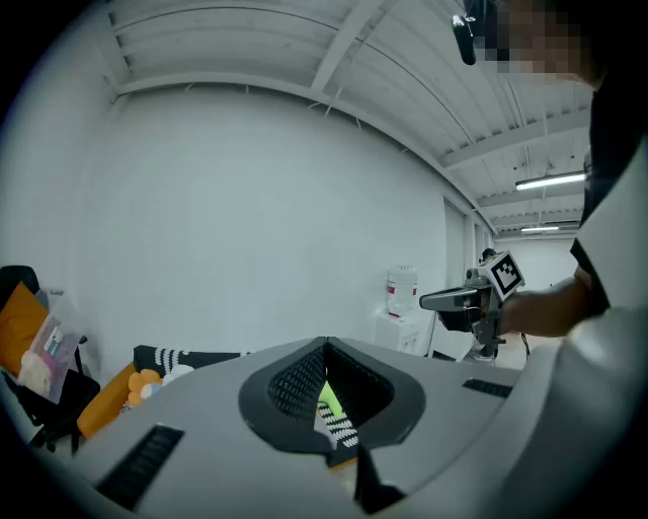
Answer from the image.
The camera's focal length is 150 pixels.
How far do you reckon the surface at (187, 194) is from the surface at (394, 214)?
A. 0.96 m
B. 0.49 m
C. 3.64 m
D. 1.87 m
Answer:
D. 1.87 m
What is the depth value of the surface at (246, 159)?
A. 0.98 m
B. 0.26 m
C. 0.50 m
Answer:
A. 0.98 m
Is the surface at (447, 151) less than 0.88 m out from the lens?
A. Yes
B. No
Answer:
B. No
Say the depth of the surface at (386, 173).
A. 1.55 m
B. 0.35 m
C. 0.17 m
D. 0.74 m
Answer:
A. 1.55 m
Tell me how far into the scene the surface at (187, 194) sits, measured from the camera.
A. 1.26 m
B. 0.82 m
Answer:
B. 0.82 m
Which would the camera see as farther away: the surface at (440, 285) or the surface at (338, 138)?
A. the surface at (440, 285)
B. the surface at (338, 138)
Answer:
A. the surface at (440, 285)
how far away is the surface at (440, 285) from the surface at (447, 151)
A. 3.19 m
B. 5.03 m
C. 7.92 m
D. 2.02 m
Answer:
D. 2.02 m
